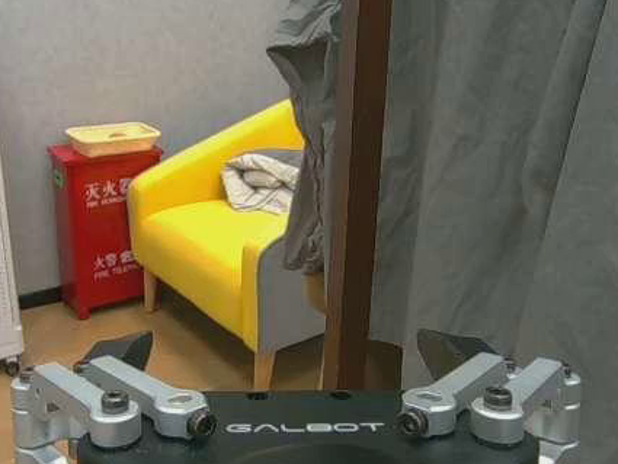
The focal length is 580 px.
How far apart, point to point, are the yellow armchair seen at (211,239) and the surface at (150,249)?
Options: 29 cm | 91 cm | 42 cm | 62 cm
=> 29 cm
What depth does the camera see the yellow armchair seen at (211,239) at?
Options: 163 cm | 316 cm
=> 163 cm
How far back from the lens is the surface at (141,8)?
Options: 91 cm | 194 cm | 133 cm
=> 194 cm
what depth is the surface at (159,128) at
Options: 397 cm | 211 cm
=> 211 cm
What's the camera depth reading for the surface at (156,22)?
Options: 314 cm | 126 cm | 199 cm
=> 199 cm
